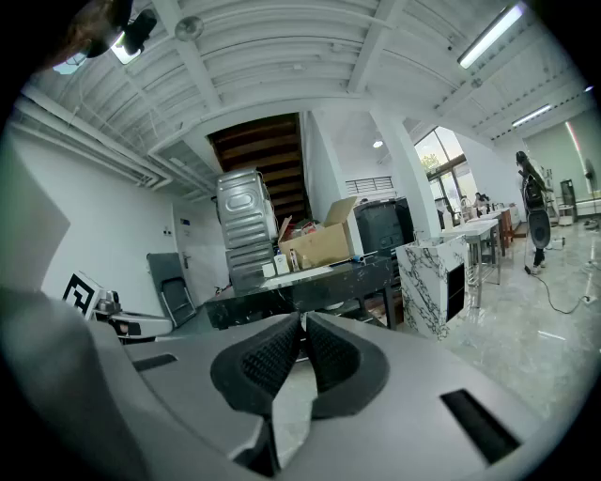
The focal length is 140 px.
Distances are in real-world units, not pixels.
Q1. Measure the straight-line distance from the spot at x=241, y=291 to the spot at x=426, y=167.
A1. approx 17.3 feet

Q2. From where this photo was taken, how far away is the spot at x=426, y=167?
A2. 10.2 feet or so.

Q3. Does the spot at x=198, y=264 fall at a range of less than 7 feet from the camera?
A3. no

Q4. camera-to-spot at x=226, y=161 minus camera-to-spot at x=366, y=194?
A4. Something like -5.1 feet.

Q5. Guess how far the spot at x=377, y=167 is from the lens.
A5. Maybe 10.7 feet.

